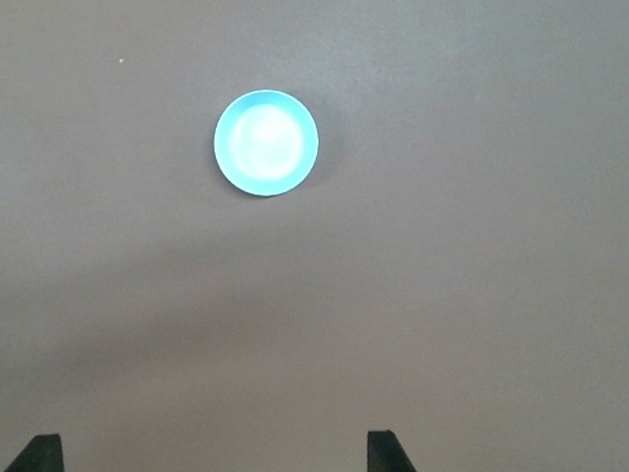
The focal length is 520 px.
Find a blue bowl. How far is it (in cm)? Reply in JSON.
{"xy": [265, 136], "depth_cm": 62.6}
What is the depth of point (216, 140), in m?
0.61
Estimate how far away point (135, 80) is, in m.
0.62
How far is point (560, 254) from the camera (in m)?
0.65
